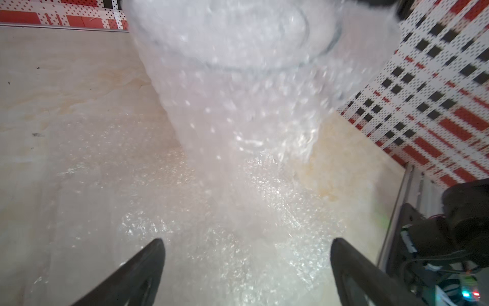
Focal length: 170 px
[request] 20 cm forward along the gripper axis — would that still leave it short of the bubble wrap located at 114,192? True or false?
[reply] False
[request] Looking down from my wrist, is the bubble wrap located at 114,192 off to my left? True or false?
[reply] True
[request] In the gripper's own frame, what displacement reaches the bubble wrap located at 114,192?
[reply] Left by 16.3 cm; down by 5.1 cm; forward by 10.5 cm
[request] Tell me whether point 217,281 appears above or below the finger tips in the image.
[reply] Below
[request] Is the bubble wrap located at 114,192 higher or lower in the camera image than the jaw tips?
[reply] Higher
